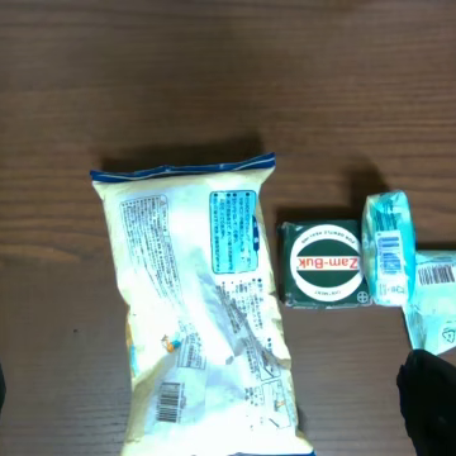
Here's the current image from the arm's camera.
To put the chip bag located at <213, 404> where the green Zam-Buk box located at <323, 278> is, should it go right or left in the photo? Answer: right
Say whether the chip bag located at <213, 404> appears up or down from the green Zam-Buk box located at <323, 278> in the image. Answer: down
